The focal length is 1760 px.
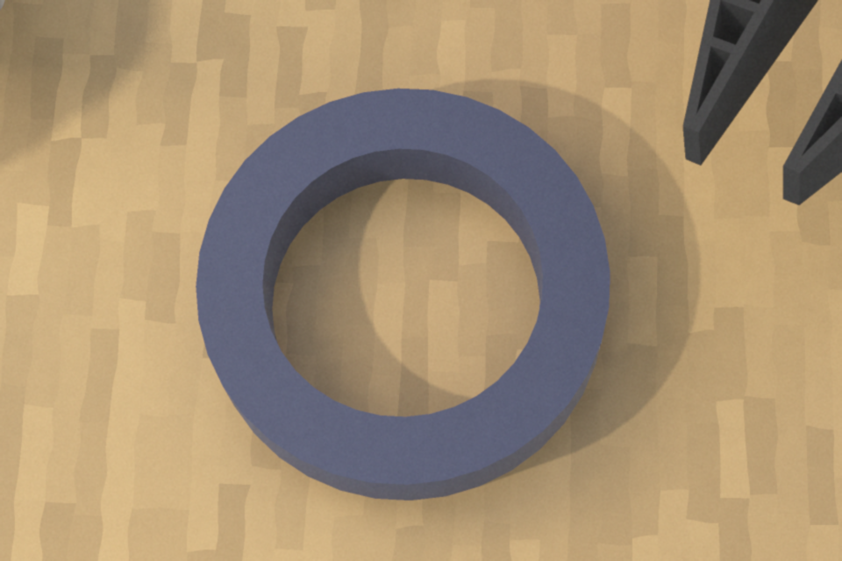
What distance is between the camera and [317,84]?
519 millimetres

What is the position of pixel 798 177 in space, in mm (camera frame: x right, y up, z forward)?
(78, 21, 365)

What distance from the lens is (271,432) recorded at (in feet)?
1.522

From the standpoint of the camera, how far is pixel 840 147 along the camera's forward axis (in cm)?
36.9

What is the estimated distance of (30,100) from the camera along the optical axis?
52.0 centimetres

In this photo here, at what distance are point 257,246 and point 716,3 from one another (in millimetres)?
154

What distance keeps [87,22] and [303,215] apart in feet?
0.307

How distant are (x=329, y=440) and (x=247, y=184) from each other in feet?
0.249

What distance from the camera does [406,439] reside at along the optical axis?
0.462m

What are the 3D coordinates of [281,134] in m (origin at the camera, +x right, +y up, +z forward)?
(-0.039, 0.041, 0.489)

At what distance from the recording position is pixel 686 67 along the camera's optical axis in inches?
20.36

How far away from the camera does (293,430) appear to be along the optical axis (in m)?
0.464

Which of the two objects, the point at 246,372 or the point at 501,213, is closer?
the point at 246,372

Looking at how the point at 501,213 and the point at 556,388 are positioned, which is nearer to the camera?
the point at 556,388

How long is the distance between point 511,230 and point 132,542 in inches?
5.42

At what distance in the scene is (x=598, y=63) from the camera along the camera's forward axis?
0.518m

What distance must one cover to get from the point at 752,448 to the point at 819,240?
0.064m

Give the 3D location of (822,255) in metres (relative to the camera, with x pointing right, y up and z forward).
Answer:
(0.114, 0.007, 0.499)

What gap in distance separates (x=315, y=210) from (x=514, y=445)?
0.311 ft

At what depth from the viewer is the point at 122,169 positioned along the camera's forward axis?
513mm
